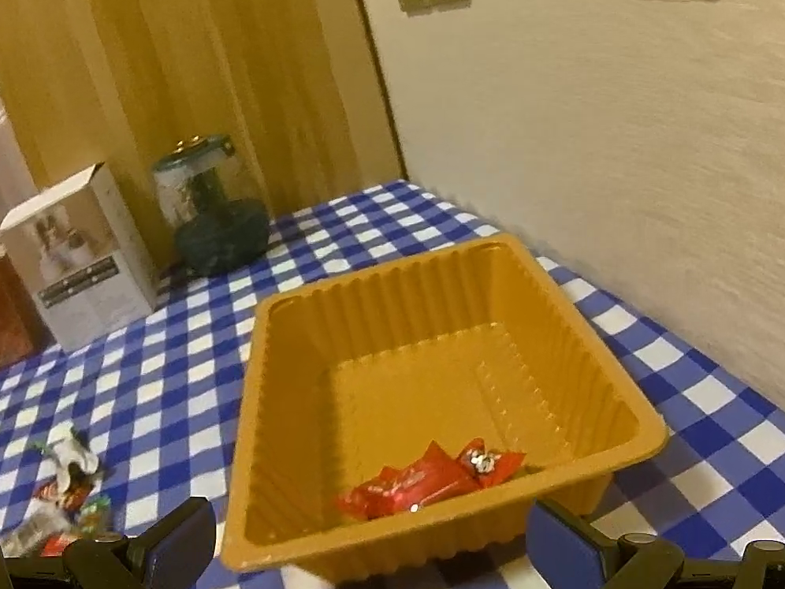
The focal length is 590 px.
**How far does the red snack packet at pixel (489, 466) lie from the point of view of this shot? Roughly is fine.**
13 inches

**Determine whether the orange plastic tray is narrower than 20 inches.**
Yes

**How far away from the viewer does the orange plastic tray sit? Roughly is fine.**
18 inches

